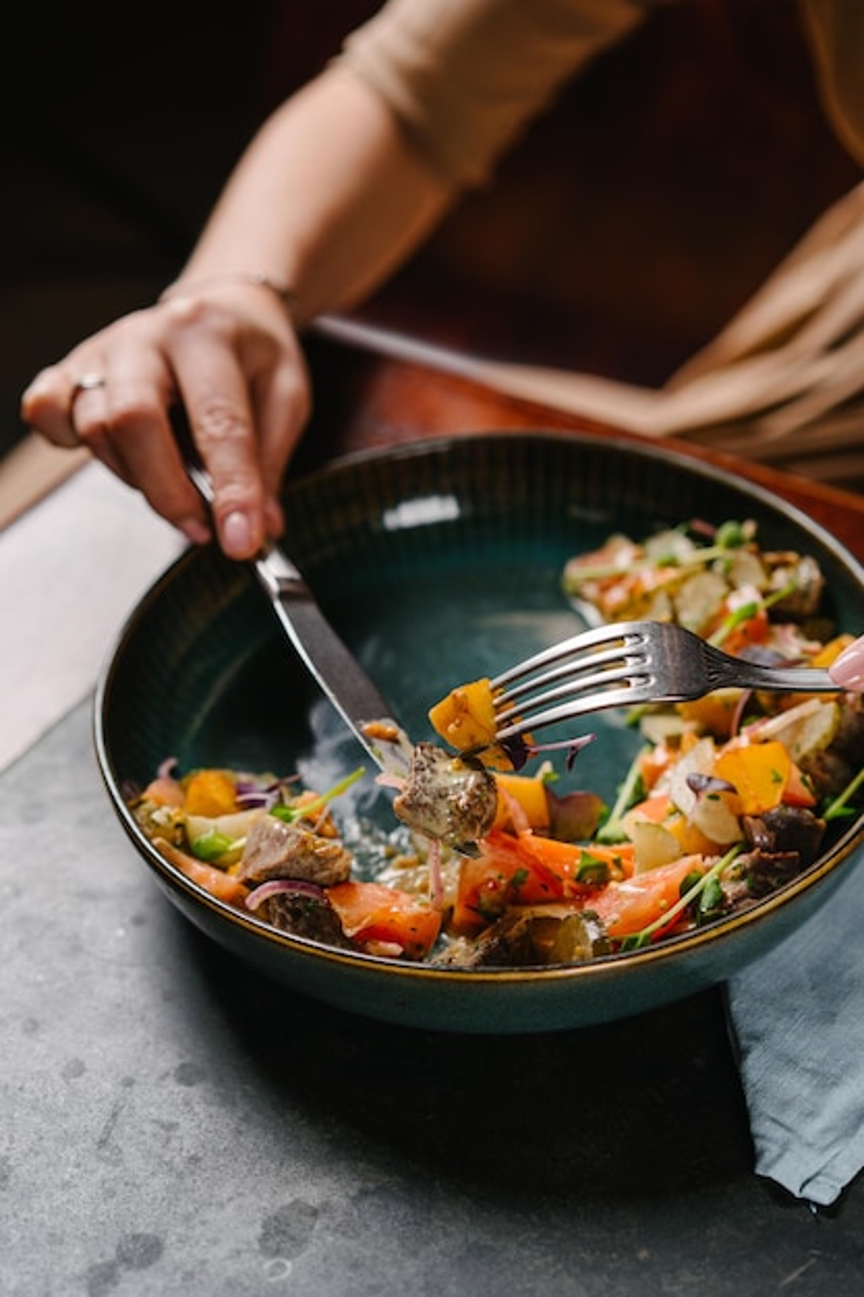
Q1. For the tomato slice seen at (531, 875), is its width over 0.9 cm? Answer yes or no.
A1. Yes.

Q2. Which is bigger, the tomato slice seen at (531, 875) or the braised meat piece seen at (293, 854)?
A2. The tomato slice is the bigger object.

Q3. I'd like to know the width of the orange vegetable piece seen at (386, 916).
A3. 1.8 cm, roughly.

Q4. Would you say the fork seen at (632, 676) is wider than 5 cm? Answer yes or no.
A4. No.

Q5. how long is the thing, the orange vegetable piece seen at (386, 916)
A5. Around 3.5 cm long.

Q6. Taking depth into account, what's the distance between the braised meat piece seen at (293, 854) and the knife seen at (324, 653)?
A6. It comes to 9.7 cm.

Q7. depth from camera for the orange vegetable piece seen at (386, 916)
A7. 65.0 cm from the camera.

